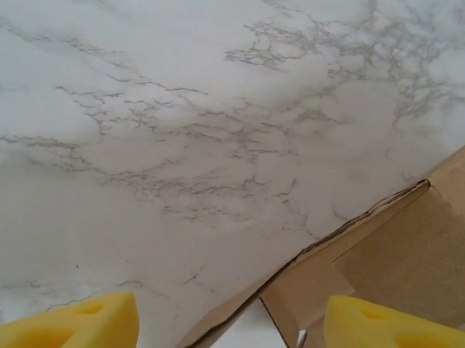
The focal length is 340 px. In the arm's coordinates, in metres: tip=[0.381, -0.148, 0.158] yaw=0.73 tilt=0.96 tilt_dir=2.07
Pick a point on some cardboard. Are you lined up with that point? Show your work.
Cardboard: pixel (424, 254)
Going straight down, the gripper lands at: (162, 334)
Offset right in the image: about 0.077 m
Offset up in the image: about 0.024 m
Image right, in the arm's axes = (cos(yaw), sin(yaw)) = (cos(0.73), sin(0.73)) = (0.745, 0.667)
Image up, in the arm's axes = (-sin(yaw), cos(yaw)) = (-0.667, 0.745)
Move = offset right * image right + offset up * image up = 0.077 * (0.745, 0.667) + 0.024 * (-0.667, 0.745) = (0.041, 0.069) m
Target = tip + move = (0.381, -0.148) + (0.041, 0.069) = (0.422, -0.079) m
Length of the move = sqrt(0.041^2 + 0.069^2) = 0.080 m
Lined up (within 0.02 m)? 0.080 >= 0.02, so no
